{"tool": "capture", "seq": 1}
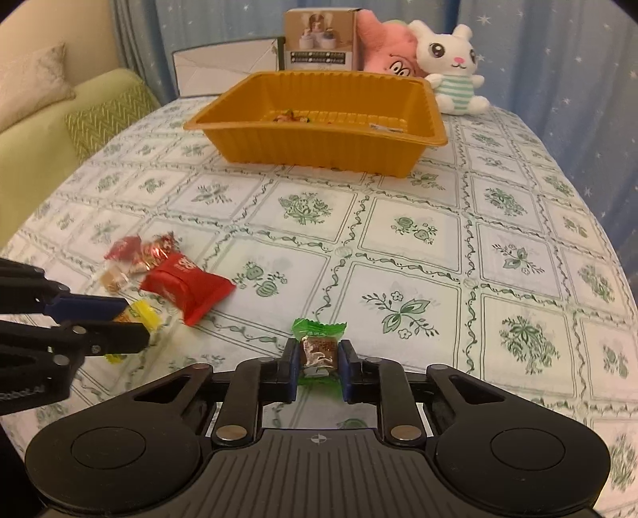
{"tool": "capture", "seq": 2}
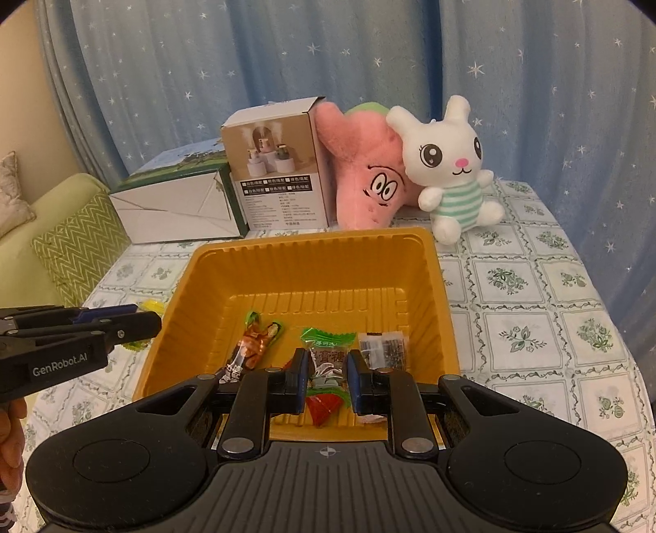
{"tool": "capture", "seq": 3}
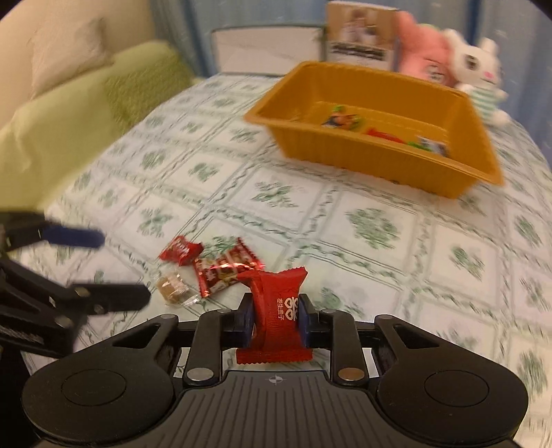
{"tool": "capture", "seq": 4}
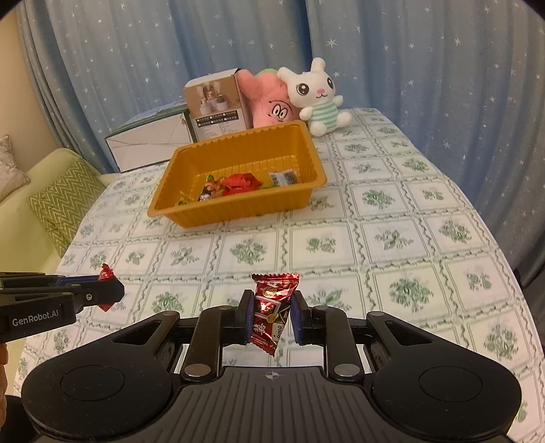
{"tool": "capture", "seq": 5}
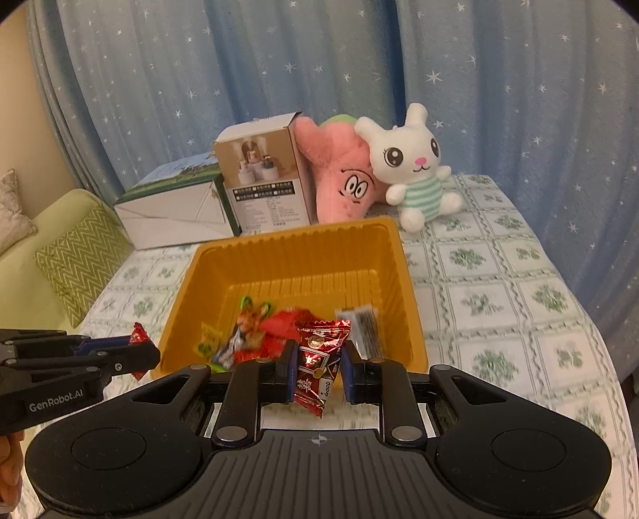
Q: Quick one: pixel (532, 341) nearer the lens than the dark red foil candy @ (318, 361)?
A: no
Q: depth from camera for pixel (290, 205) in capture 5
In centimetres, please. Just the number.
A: 49.8
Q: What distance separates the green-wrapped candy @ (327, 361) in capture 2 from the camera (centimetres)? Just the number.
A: 13.4
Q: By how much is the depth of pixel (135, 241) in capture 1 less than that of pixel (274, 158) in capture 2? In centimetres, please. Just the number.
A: 17.3
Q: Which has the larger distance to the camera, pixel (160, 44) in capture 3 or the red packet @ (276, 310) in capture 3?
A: pixel (160, 44) in capture 3
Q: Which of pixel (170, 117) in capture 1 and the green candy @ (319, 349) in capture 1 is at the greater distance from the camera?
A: pixel (170, 117) in capture 1
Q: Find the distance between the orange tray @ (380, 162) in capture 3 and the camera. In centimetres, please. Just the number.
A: 23.6
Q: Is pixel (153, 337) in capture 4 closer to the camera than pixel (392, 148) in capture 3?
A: yes
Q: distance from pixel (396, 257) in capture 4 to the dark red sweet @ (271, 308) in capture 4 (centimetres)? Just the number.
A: 22.7
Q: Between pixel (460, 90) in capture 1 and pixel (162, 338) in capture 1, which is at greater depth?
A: pixel (460, 90) in capture 1
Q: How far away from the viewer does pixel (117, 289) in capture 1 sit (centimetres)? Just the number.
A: 20.2
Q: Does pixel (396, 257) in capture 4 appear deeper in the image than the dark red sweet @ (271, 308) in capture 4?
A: yes
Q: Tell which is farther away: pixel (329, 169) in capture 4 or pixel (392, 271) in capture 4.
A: pixel (329, 169) in capture 4
